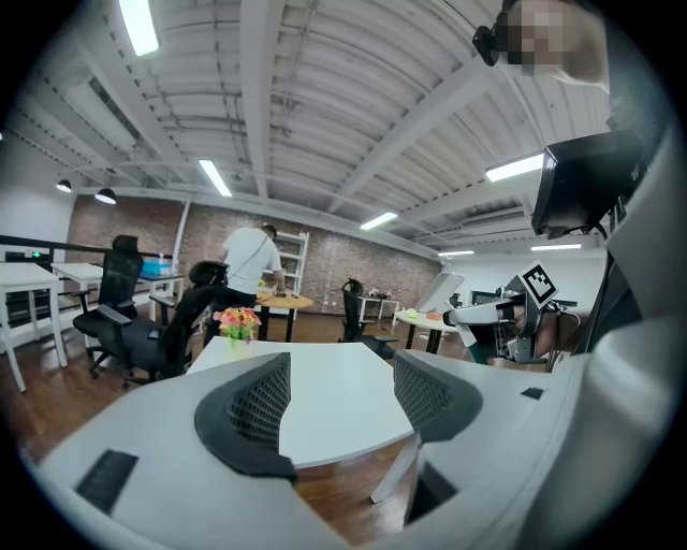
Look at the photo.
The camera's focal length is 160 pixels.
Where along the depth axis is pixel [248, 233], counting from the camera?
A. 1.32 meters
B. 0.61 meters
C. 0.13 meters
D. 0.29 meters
A
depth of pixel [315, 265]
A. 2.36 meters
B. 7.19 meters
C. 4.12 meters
C
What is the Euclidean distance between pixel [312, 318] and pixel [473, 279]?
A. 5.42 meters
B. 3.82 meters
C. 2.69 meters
A
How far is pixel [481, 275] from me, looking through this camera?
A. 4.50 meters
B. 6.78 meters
A
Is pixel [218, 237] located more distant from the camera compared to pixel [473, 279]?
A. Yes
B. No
B
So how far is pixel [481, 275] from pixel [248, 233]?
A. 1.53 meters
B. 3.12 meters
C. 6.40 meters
C
